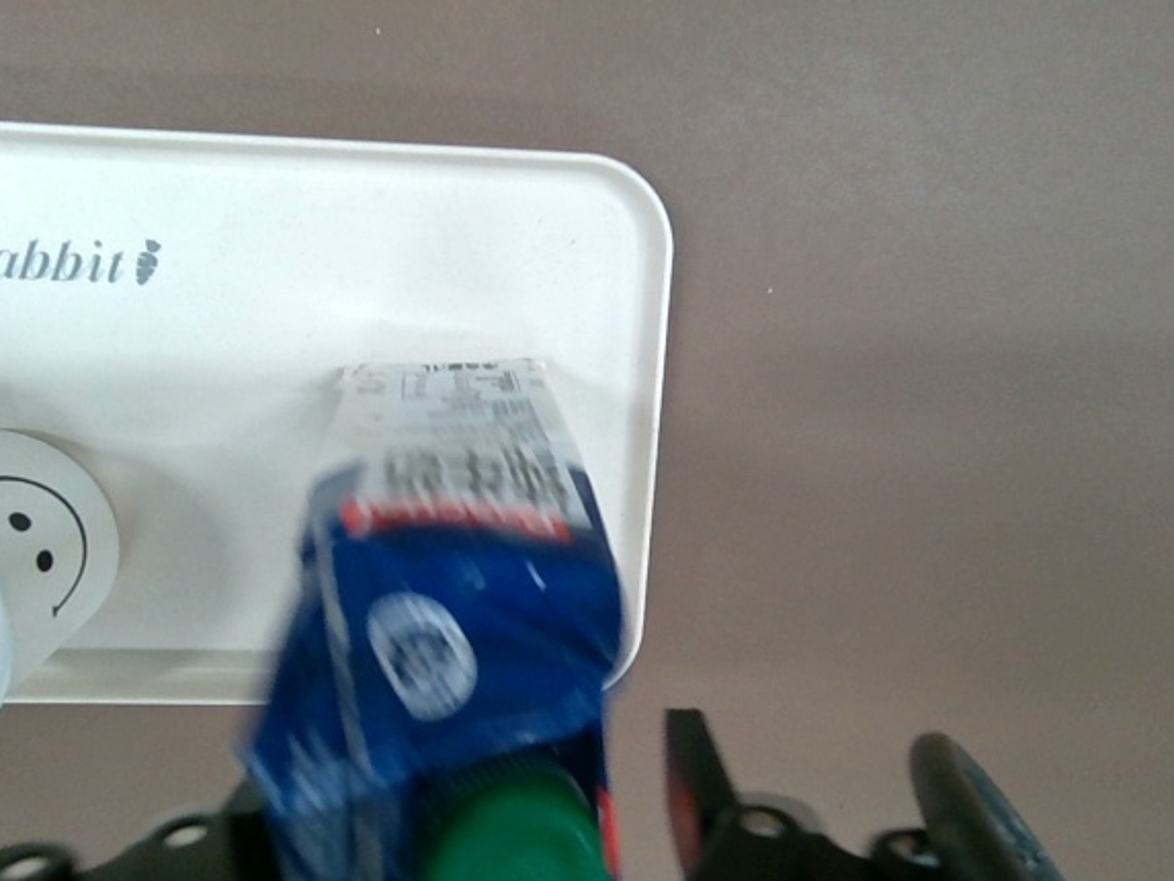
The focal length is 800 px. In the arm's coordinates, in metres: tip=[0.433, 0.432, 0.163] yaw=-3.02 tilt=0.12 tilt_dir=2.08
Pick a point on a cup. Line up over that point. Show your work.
Cup: pixel (3, 539)
Where the gripper would land: (498, 508)
Gap right in the picture: about -0.153 m
Gap up in the picture: about 0.015 m (measured in the arm's xy plane; from this camera angle, the point appears below the landing spot)
Picture right, in the arm's axes = (cos(yaw), sin(yaw)) = (cos(-3.02), sin(-3.02)) = (-0.993, -0.121)
Picture up, in the arm's axes = (-sin(yaw), cos(yaw)) = (0.121, -0.993)
Move = gap right * picture right + gap up * picture up = -0.153 * (-0.993, -0.121) + 0.015 * (0.121, -0.993) = (0.154, 0.004) m
Goal = tip + move = (0.433, 0.432) + (0.154, 0.004) = (0.587, 0.436) m
Length of the move = sqrt(0.154^2 + 0.004^2) = 0.154 m
Lined up already (within 0.02 m)? 0.154 >= 0.02, so no
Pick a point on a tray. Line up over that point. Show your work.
Tray: pixel (154, 300)
Where the gripper would land: (498, 508)
Gap right in the picture: about -0.126 m
Gap up in the picture: about 0.085 m
Picture right, in the arm's axes = (cos(yaw), sin(yaw)) = (cos(-3.02), sin(-3.02)) = (-0.993, -0.121)
Picture up, in the arm's axes = (-sin(yaw), cos(yaw)) = (0.121, -0.993)
Move = gap right * picture right + gap up * picture up = -0.126 * (-0.993, -0.121) + 0.085 * (0.121, -0.993) = (0.135, -0.069) m
Goal = tip + move = (0.433, 0.432) + (0.135, -0.069) = (0.568, 0.363) m
Length of the move = sqrt(0.135^2 + (-0.069)^2) = 0.152 m
Lined up already (within 0.02 m)? 0.152 >= 0.02, so no
